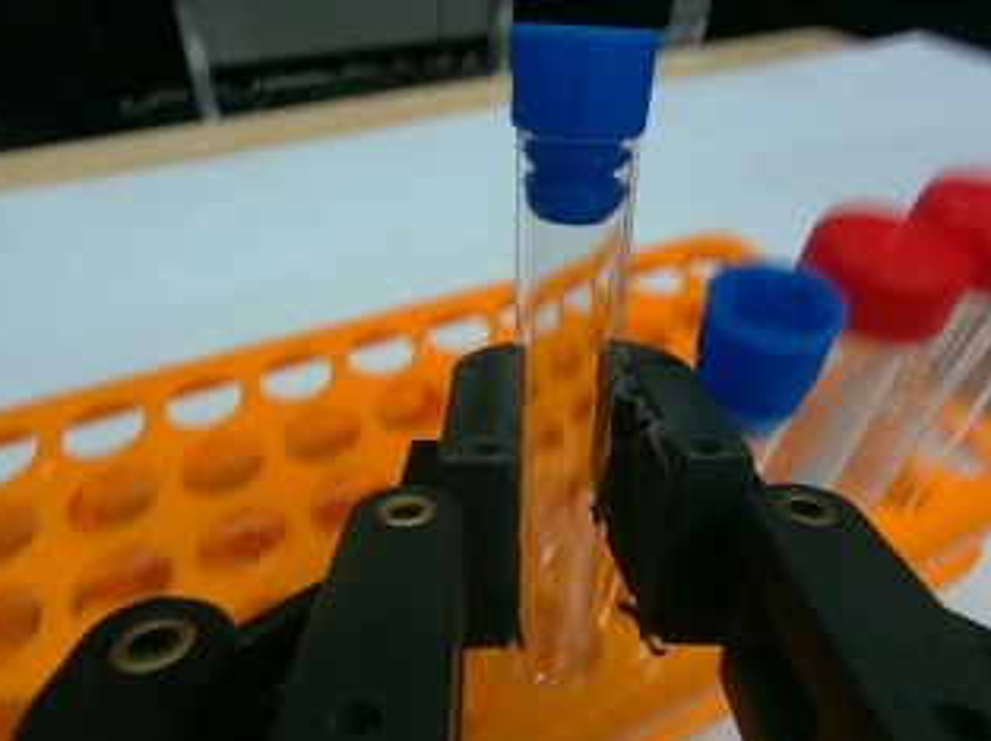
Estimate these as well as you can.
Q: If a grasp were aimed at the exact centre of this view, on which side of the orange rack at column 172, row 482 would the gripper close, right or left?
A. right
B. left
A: A
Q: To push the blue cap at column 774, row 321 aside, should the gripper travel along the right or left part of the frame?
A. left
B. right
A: B
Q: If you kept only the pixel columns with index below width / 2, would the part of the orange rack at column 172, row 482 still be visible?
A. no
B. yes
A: B
